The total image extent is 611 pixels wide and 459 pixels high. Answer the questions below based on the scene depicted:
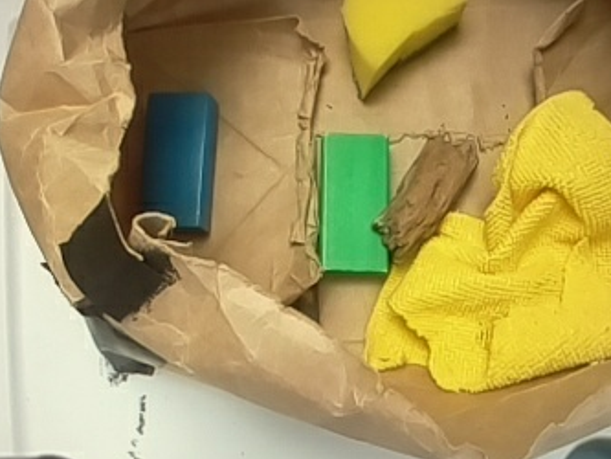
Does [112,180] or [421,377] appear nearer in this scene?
[112,180]

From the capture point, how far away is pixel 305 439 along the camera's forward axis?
26.0cm

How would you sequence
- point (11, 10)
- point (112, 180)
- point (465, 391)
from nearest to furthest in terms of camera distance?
1. point (112, 180)
2. point (465, 391)
3. point (11, 10)

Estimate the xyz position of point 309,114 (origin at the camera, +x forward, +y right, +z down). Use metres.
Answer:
(0.281, 0.002, -0.052)

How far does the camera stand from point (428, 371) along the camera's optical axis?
248mm

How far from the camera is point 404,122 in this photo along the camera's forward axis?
28.7 centimetres

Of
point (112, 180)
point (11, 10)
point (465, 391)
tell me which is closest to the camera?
point (112, 180)

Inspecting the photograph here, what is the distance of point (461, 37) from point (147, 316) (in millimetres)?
207

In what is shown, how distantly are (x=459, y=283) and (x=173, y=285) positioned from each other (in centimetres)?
12.9

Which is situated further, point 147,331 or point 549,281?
point 549,281

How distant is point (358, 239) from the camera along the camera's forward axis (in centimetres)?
25.9

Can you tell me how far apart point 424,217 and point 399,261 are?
0.02 m

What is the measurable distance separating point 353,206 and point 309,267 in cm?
3.2

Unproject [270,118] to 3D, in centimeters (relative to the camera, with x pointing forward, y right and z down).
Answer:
(28.5, -1.6, -5.1)

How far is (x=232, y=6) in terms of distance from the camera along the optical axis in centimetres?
29.4

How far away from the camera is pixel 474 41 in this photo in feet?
0.95

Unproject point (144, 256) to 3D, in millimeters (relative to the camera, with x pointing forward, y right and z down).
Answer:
(153, -41, 7)

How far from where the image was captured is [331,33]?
0.957 feet

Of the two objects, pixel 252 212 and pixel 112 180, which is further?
pixel 252 212

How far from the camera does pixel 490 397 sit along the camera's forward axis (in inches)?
8.72

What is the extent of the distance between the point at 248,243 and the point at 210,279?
120mm

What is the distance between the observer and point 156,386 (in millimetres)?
268

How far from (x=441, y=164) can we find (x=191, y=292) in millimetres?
147
